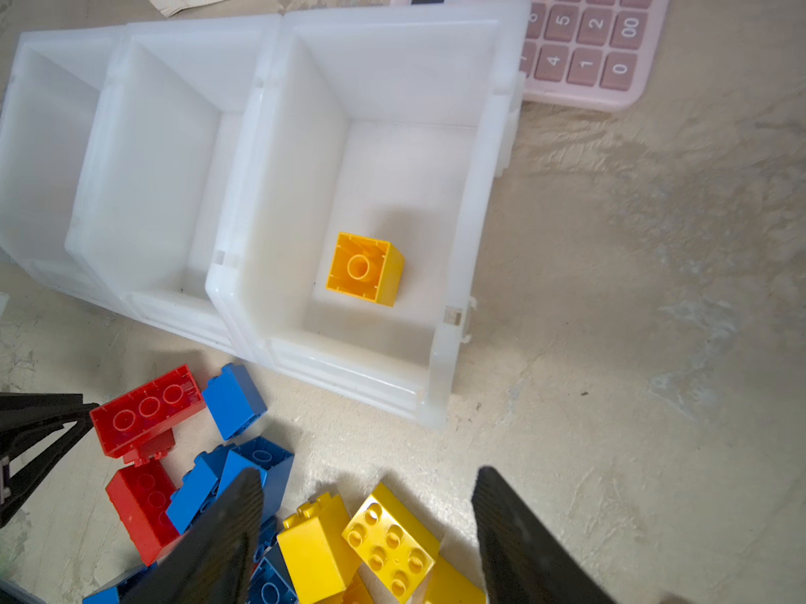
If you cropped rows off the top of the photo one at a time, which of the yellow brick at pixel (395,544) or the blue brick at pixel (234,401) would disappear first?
the blue brick
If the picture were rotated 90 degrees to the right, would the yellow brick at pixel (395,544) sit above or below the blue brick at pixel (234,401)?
below
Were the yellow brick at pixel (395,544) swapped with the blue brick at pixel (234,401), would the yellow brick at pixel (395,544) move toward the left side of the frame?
yes
